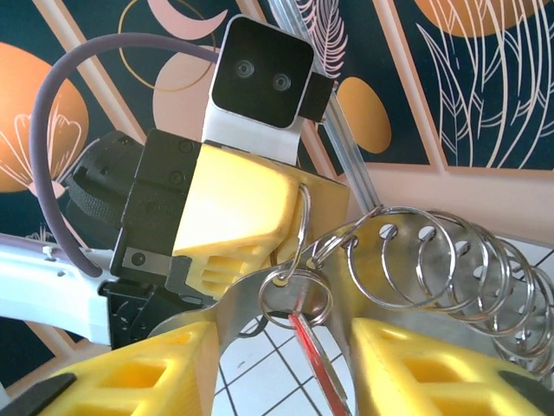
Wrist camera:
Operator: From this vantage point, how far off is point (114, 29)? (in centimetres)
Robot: Maybe 64.8 centimetres.
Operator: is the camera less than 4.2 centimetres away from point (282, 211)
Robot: Nope
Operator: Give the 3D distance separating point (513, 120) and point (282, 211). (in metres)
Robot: The distance is about 0.515 metres.
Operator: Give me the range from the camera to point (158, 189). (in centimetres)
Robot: The depth is 14.8 centimetres.
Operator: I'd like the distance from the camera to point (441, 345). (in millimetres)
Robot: 73 millimetres from the camera.
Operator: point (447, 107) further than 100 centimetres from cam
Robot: Nope
